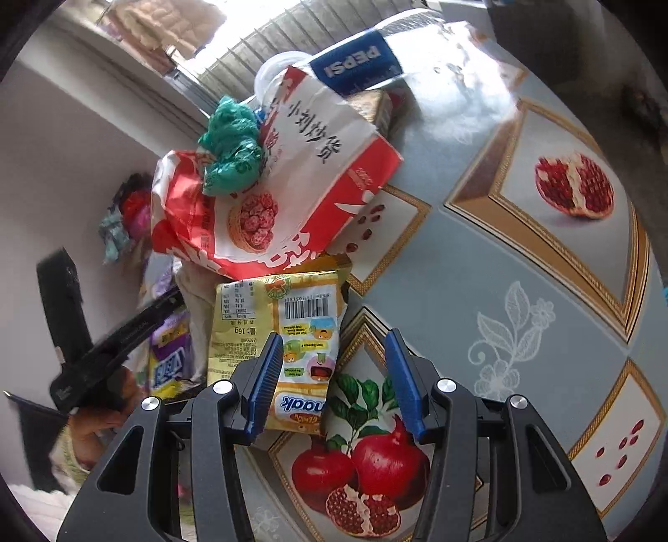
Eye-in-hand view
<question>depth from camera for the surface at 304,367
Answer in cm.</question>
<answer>Roughly 12.9 centimetres.</answer>
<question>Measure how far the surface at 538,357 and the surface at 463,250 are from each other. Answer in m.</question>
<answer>I'd say 0.069 metres.</answer>
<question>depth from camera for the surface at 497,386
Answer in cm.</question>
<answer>Maybe 9.1 centimetres.</answer>
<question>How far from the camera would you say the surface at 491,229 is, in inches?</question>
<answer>Maybe 4.6 inches.</answer>
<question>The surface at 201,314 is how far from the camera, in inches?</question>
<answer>That's 7.1 inches.</answer>
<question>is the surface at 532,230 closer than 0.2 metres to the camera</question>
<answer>yes</answer>
